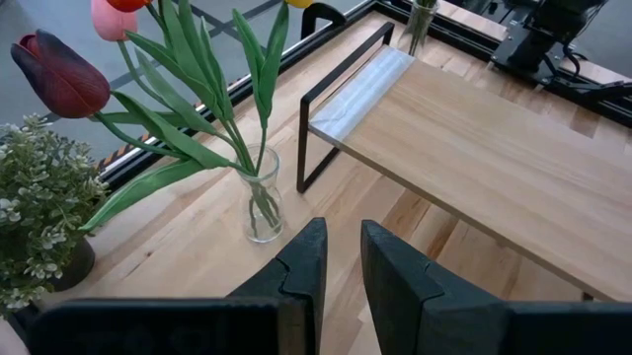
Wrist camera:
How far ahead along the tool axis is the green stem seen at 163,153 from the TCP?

Around 14.1 centimeters forward.

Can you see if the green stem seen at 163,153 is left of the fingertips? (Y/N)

Y

